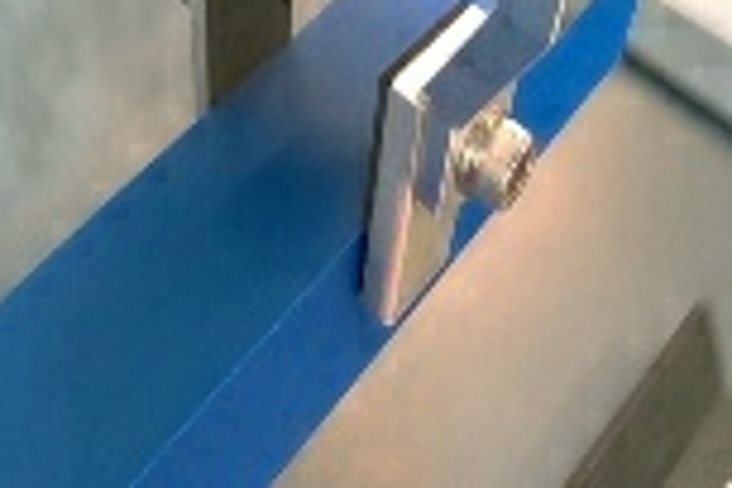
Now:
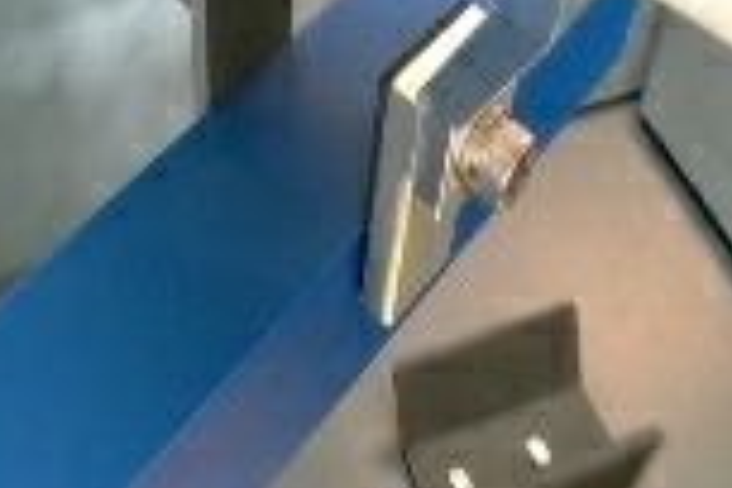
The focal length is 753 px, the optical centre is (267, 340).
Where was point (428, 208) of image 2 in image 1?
moved
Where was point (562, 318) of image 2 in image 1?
[701, 327]
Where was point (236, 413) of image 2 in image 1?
moved
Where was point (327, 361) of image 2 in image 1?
moved
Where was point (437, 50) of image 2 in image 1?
moved
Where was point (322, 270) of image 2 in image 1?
moved
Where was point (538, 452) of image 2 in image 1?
out of view
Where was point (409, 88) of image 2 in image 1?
moved
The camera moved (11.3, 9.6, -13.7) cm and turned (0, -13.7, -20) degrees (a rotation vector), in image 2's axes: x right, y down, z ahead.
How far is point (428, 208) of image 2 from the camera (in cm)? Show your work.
In image 1: it moved, so can't triangulate
Depth by eye ≈ 13.3 cm
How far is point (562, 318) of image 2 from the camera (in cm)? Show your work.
In image 1: (701, 327)
Lens distortion: small
Without the rotation = (701, 327) rotated by (0, 13.7, 20) degrees = (953, 538)
Parallax in x = 953 - 562 = 391 px
Pixels from centre = 953 - 267 = 686 px
Depth = (focal length * move right - pixels from centre * move ahead) / parallax = (753 * 11.3 - 686 * (-13.7)) / 391 = (8508.9 - (-9398.2)) / 391 = 17907.1 / 391 = 45.8 cm
